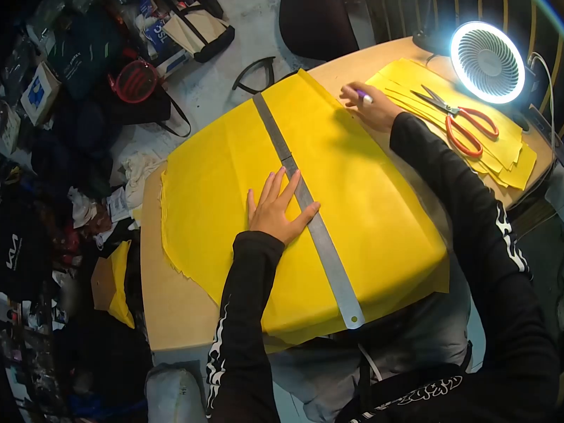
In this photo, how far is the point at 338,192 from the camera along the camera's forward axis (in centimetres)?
35.6

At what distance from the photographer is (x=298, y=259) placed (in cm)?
33.9

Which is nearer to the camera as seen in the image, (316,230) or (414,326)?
(316,230)

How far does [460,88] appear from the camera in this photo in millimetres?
311

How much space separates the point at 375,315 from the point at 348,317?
10.0 cm

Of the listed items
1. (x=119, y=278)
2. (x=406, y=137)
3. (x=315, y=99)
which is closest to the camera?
(x=406, y=137)

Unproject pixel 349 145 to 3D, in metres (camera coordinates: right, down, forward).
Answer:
(0.124, -0.122, 0.376)

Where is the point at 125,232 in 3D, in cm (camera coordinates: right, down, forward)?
(-119.6, 15.0, 133.6)

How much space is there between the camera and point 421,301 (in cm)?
47.4

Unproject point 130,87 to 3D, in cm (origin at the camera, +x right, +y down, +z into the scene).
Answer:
(-70.8, -58.2, 70.1)

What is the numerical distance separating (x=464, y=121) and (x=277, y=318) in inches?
19.86

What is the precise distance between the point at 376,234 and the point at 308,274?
120mm

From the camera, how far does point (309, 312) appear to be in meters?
0.309

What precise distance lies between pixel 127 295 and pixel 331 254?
1.340 m

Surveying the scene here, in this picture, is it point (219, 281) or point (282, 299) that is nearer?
point (282, 299)

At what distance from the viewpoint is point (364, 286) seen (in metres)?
0.278

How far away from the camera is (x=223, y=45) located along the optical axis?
827 mm

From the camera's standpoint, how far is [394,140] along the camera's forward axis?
312 millimetres

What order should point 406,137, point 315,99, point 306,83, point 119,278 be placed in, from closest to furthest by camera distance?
point 406,137 → point 315,99 → point 306,83 → point 119,278

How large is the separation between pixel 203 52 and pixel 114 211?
1255 mm

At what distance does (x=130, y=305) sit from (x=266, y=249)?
1291 mm

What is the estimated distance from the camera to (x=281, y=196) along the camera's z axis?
37.5 centimetres

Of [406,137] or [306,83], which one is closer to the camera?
[406,137]
